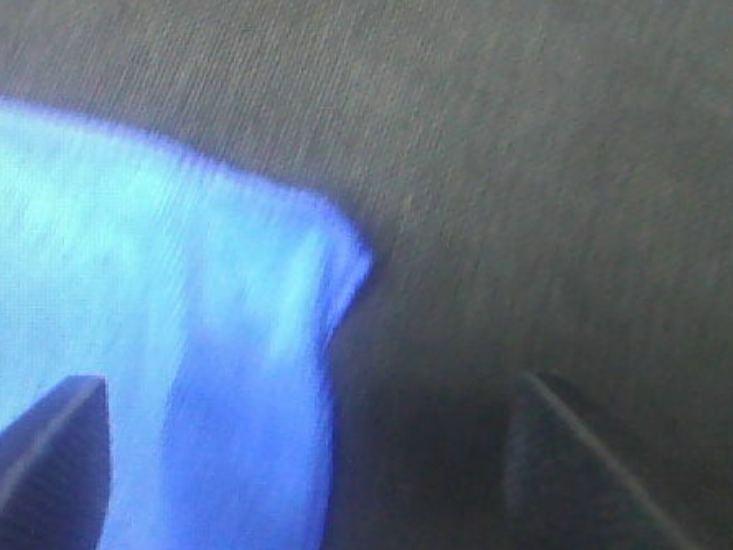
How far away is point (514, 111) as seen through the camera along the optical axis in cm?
16.5

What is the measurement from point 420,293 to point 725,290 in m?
0.057

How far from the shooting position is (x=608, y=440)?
9.9 centimetres

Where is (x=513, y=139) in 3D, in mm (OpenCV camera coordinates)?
(29, -27, 164)

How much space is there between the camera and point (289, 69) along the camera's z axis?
163 millimetres

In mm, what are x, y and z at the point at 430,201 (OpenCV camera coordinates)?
(12, -14, 161)

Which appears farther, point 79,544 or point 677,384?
point 677,384

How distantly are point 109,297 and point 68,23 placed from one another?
5.8 cm

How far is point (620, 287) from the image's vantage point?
0.161 m

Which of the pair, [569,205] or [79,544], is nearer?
[79,544]

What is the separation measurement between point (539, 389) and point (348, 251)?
0.055 meters

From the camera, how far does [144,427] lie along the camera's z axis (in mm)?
147

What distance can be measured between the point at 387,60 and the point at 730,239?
0.244 ft

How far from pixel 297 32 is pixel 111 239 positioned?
56mm

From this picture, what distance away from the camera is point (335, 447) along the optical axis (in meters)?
0.151

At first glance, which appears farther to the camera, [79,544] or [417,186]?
[417,186]

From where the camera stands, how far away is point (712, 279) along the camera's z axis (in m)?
0.163

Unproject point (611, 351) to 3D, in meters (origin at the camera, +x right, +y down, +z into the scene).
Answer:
(0.045, 0.014, 0.159)

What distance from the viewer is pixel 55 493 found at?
9.5 cm

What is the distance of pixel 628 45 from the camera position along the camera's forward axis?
6.66 inches
